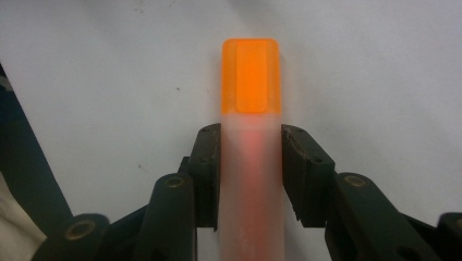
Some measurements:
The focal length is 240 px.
1. Before I do anything, I need to know how wide the orange cap near (251, 85) is.
A. 41 millimeters
B. 22 millimeters
C. 77 millimeters
D. 12 millimeters
B.
2. What is the distance between the orange marker near (251, 220) and the orange cap near (251, 85), measured point to point?
A. 273 millimeters
B. 87 millimeters
C. 155 millimeters
D. 49 millimeters
D.
3. Estimate depth: the orange cap near (251, 85).
A. 45 millimeters
B. 363 millimeters
C. 91 millimeters
D. 181 millimeters
C.
